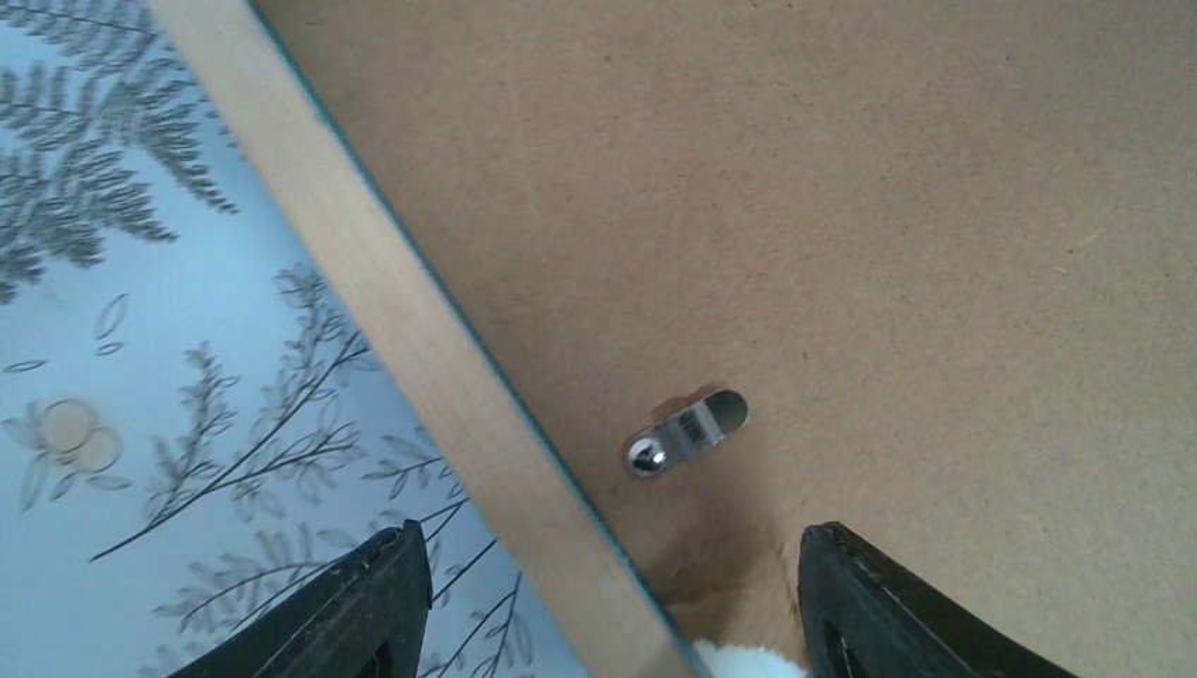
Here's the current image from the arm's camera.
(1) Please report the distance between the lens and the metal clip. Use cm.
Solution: about 11.5 cm
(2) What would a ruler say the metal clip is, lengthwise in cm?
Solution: about 2.5 cm
